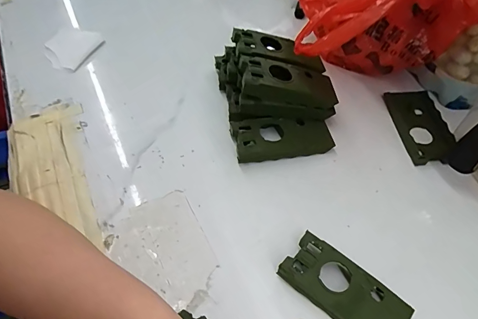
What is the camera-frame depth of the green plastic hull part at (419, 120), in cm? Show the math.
Edge pixels: (407, 91), (443, 163)
Real size across the line of sight: about 8.9 cm
Apparent size = sqrt((443 - 407)^2 + (163 - 91)^2) = 80 px
Focal length: about 360 px
Depth = focal length * real size / apparent size = 360 * 8.9 / 80 = 40.0 cm
